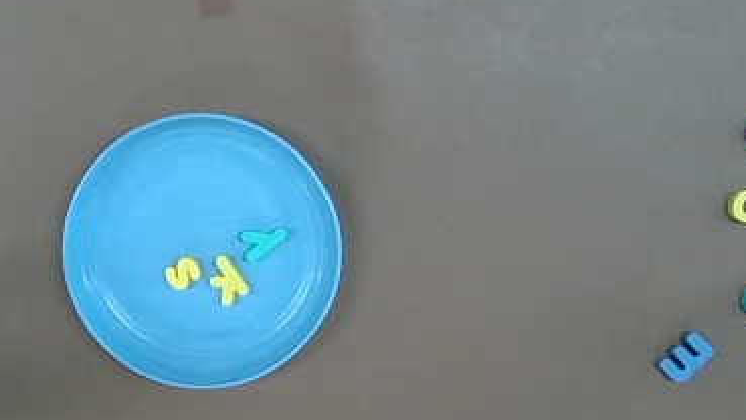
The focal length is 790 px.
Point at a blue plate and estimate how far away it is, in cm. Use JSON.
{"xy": [203, 253], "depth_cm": 57.3}
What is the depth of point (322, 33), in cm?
56.3
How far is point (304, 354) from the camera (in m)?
0.586
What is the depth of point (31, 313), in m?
0.584
